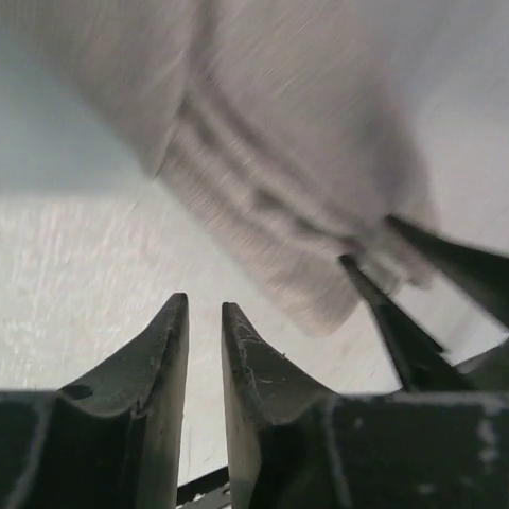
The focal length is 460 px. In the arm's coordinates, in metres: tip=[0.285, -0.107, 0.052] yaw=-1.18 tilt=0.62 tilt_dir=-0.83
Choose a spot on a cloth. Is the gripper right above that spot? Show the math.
Cloth: pixel (299, 159)
Going straight down, the gripper lands at: (138, 241)
Gap right in the picture: about 0.063 m
Gap up in the picture: about 0.025 m
Picture right, in the arm's axes = (cos(yaw), sin(yaw)) = (cos(-1.18), sin(-1.18)) = (0.381, -0.925)
Picture up, in the arm's axes = (-sin(yaw), cos(yaw)) = (0.925, 0.381)
Move = gap right * picture right + gap up * picture up = 0.063 * (0.381, -0.925) + 0.025 * (0.925, 0.381) = (0.047, -0.049) m
Goal = tip + move = (0.285, -0.107) + (0.047, -0.049) = (0.332, -0.156) m
Length of the move = sqrt(0.047^2 + (-0.049)^2) = 0.068 m
Lined up (within 0.02 m)? 0.068 >= 0.02, so no
